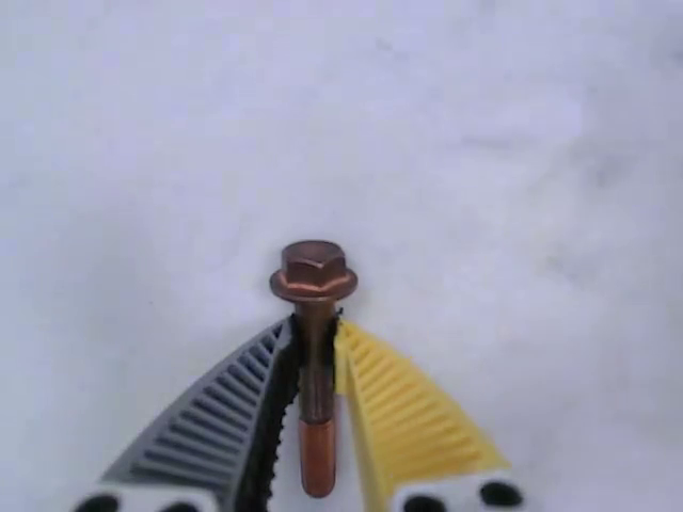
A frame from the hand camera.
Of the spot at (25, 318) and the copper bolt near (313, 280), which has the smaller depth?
The copper bolt near (313, 280)
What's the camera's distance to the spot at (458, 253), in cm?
About 12.3 centimeters
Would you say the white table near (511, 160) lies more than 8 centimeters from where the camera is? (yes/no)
Yes
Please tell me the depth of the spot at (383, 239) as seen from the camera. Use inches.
About 4.9 inches
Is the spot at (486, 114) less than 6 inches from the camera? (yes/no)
Yes
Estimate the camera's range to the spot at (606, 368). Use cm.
About 12.7 centimeters
